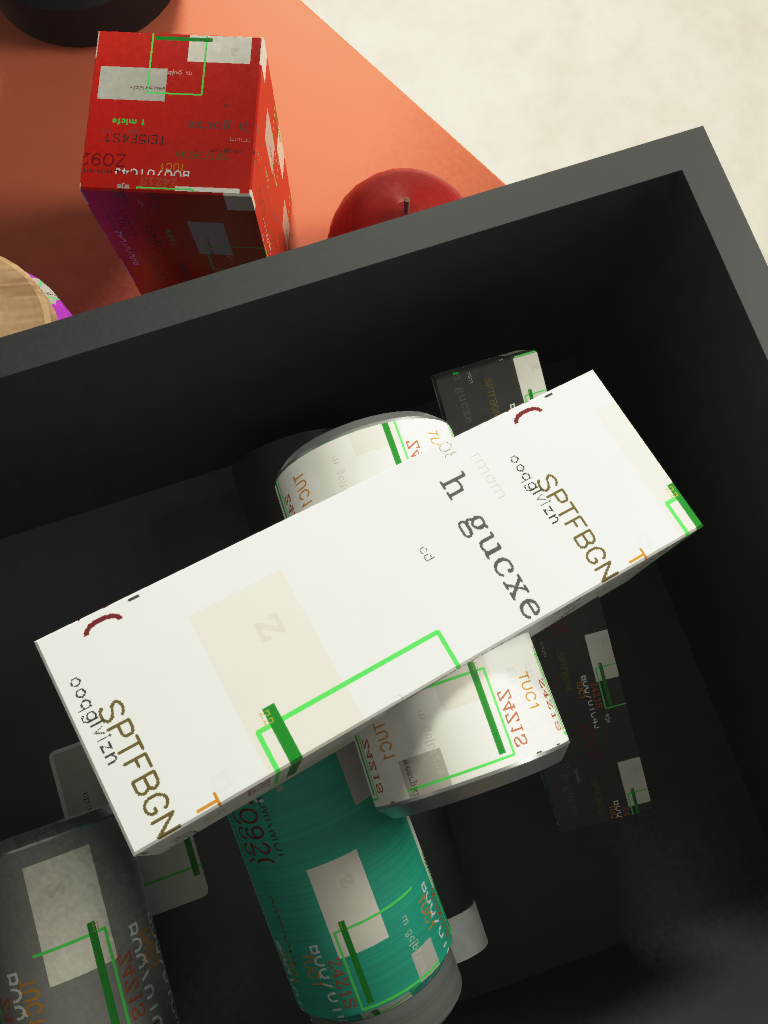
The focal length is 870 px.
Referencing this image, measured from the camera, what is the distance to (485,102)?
118.1 centimetres

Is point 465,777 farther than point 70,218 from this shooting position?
No

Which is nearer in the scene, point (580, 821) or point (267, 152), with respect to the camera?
point (580, 821)

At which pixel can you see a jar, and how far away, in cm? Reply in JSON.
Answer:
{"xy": [348, 899], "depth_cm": 30.4}

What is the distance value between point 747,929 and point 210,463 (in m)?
0.317

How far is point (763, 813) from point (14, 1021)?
330 mm

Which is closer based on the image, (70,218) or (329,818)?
(329,818)

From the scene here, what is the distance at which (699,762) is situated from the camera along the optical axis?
1.367ft

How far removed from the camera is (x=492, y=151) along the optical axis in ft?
3.824

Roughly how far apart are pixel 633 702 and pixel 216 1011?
9.40 inches

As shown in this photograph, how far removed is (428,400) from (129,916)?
27.2 centimetres

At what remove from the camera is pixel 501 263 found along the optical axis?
0.319 metres

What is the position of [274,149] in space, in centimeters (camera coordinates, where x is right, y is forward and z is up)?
(-5.1, 40.2, 16.7)

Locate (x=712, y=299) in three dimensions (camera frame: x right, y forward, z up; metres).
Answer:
(0.114, 0.302, 0.074)

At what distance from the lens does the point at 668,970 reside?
1.160 ft

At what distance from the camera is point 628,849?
408 millimetres

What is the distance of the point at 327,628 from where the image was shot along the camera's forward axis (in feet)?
0.833

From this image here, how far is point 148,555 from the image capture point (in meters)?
0.435
